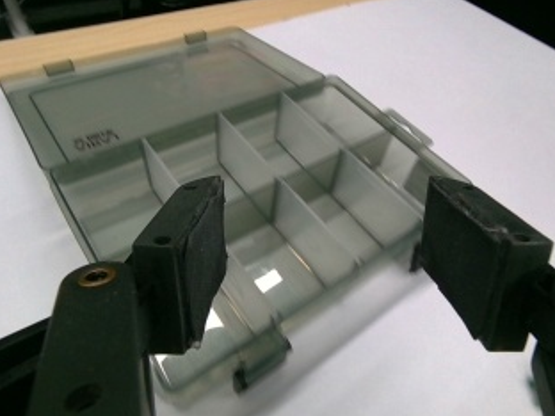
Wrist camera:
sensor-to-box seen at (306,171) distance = 22.2 centimeters
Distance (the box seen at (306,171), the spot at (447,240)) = 13.9 centimeters
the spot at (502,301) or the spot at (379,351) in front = the spot at (502,301)
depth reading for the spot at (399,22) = 44.0 centimeters
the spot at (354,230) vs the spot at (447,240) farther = the spot at (354,230)
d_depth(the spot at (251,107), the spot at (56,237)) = 3.6 centimeters
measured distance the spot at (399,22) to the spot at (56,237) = 41.6 centimeters
